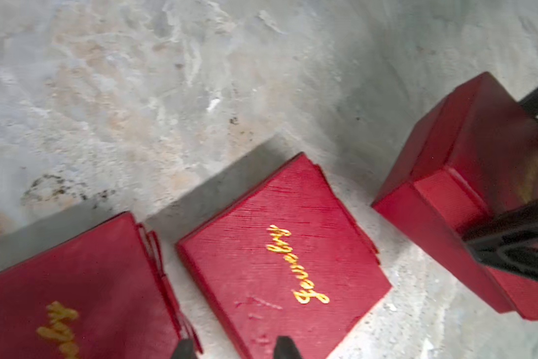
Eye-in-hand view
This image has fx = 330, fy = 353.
What's the distance from my viewpoint to the red jewelry box at (281, 259) in inches? Round it.
7 inches
Please say whether the red jewelry box at (281, 259) lies to the right of the robot's hand.
yes
